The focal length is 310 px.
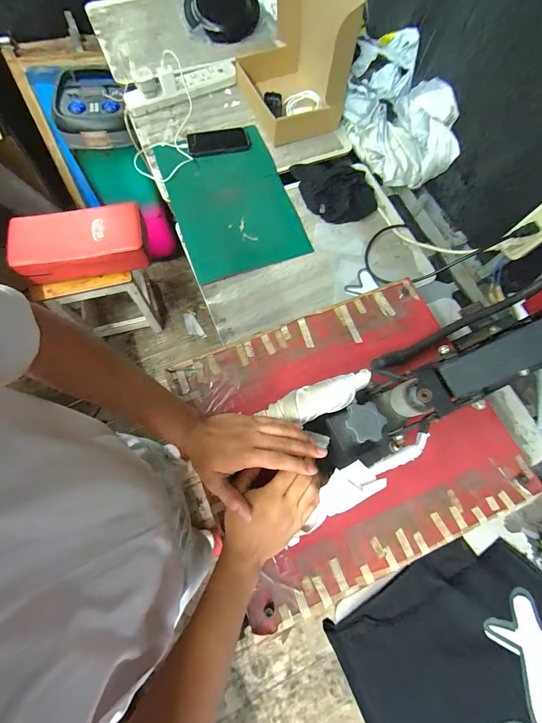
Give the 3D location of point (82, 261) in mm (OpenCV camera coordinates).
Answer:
(-592, -313, 978)

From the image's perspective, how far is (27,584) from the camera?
0.200 metres

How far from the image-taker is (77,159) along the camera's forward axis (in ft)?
3.474

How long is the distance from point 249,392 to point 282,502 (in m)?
0.178

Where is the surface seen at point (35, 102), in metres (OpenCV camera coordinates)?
(-0.953, -1.047, 1.253)

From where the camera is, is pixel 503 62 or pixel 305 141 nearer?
pixel 503 62

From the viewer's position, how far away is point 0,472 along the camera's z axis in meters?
0.205

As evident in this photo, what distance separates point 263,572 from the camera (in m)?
0.438

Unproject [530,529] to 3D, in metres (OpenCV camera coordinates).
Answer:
(0.509, 0.331, 0.625)

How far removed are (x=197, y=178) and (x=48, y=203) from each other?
3.181 ft

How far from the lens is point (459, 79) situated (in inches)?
28.93

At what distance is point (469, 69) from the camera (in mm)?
710

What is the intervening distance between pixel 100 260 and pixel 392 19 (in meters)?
1.052

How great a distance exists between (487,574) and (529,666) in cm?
13.9

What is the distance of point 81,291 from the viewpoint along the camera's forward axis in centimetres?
106.1

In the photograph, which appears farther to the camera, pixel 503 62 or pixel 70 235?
pixel 70 235

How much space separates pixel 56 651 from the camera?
0.646 ft

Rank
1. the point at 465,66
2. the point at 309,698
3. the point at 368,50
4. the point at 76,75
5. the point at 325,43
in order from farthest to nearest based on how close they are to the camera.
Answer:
1. the point at 309,698
2. the point at 76,75
3. the point at 325,43
4. the point at 368,50
5. the point at 465,66

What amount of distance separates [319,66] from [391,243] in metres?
0.621

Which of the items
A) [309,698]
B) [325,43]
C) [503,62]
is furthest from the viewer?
[309,698]

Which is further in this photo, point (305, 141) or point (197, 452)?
point (305, 141)

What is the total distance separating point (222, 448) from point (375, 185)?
83.4cm

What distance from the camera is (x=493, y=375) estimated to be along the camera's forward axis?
1.413 feet
